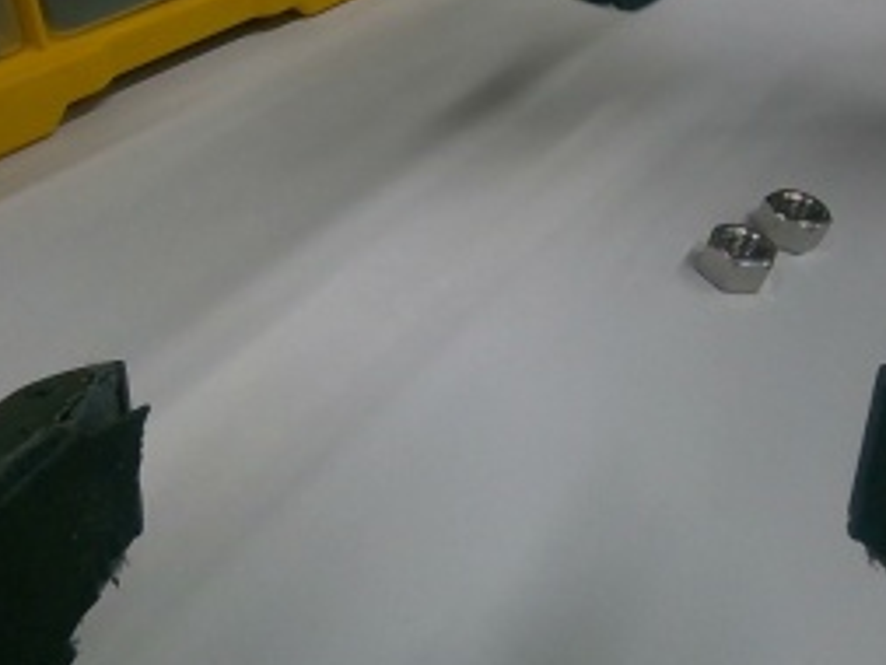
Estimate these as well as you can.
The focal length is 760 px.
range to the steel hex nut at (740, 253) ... 24 cm
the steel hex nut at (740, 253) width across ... 2 cm
